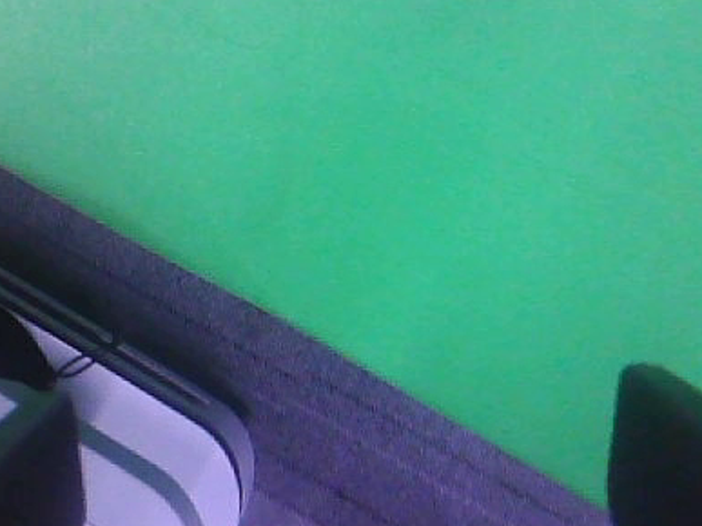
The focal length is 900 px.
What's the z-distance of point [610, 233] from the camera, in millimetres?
302 millimetres.
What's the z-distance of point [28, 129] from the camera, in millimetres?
305 millimetres.
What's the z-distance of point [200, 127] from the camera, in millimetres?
305 millimetres.
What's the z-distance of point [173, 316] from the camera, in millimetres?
987 millimetres.
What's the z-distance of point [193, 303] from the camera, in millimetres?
985 millimetres.
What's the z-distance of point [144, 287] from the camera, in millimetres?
984 millimetres.
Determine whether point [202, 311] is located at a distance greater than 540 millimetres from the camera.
Yep.
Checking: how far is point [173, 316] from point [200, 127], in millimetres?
705 millimetres.
